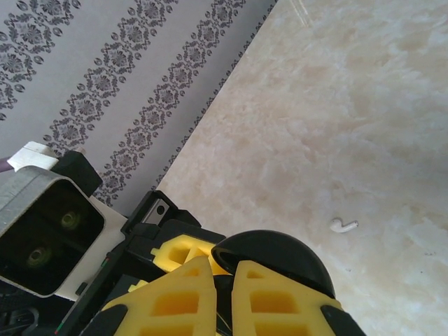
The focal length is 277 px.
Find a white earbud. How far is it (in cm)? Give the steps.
Position in the image: (343, 225)
Edges: (331, 223), (354, 228)
Span in pixels = √((354 - 331)² + (228 - 223)²) = 24 px
Actual span ≈ 2.8 cm
Distance = focal length × actual span / span in pixels = 277 × 2.8 / 24 = 32.3 cm
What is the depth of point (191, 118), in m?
0.708
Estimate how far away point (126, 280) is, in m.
0.139
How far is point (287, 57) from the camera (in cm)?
54.9
